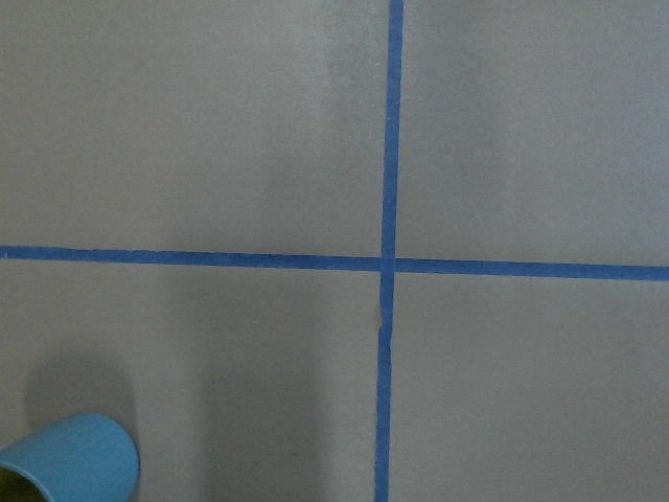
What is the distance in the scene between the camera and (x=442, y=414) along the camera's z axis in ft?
1.127

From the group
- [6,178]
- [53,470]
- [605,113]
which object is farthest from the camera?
[6,178]

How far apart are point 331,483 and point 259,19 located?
344 mm

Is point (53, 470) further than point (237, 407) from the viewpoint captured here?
No

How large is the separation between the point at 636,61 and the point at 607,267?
0.148m

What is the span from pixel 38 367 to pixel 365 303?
0.251m

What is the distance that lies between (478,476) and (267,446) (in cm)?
15.2

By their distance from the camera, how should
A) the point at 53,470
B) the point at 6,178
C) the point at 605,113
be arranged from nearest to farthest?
the point at 53,470 → the point at 605,113 → the point at 6,178

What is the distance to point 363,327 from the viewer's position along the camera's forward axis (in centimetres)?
34.8

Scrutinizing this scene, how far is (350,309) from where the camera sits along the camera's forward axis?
0.349m

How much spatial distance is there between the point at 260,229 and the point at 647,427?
0.306 metres

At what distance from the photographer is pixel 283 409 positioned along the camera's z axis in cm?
35.0

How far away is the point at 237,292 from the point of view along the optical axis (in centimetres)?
35.5

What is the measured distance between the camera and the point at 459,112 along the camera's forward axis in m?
0.348

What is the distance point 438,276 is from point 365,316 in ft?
0.196

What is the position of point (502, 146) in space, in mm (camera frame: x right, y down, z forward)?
(119, -73, 346)

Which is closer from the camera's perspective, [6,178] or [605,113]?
[605,113]

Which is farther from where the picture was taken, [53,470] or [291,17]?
[291,17]

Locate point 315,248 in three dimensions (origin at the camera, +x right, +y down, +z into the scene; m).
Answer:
(-0.015, -0.001, 0.352)

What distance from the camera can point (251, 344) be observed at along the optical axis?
35.3 cm

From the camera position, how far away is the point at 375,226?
35.0cm

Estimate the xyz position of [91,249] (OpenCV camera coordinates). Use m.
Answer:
(-0.183, 0.000, 0.362)

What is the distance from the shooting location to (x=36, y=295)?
364 millimetres
